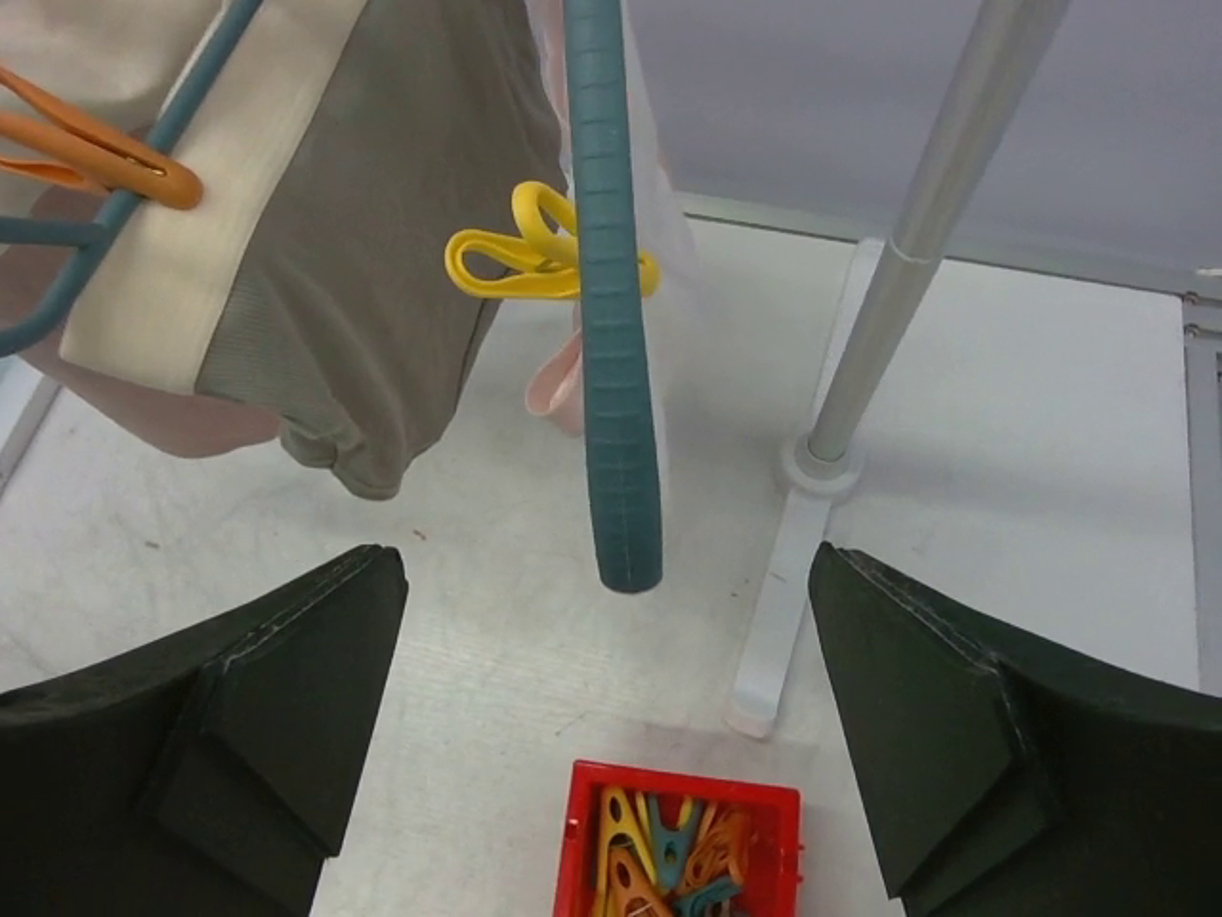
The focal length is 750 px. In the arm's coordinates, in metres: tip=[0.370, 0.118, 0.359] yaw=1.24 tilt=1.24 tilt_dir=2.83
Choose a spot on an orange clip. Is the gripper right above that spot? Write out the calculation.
Orange clip: pixel (119, 165)
Where the gripper would land: (598, 572)
Offset right in the picture ≈ -0.131 m
Offset up in the picture ≈ 0.111 m
Picture right, in the arm's axes = (cos(yaw), sin(yaw)) = (cos(1.24), sin(1.24)) = (0.325, 0.946)
Picture up, in the arm's axes = (-sin(yaw), cos(yaw)) = (-0.946, 0.325)
Move = offset right × picture right + offset up × picture up = -0.131 × (0.325, 0.946) + 0.111 × (-0.946, 0.325) = (-0.148, -0.088) m
Target = tip + move = (0.370, 0.118) + (-0.148, -0.088) = (0.222, 0.030) m
Distance to move = √((-0.148)² + (-0.088)²) = 0.172 m
Lined up (within 0.02 m)? 0.172 ≥ 0.02, so no
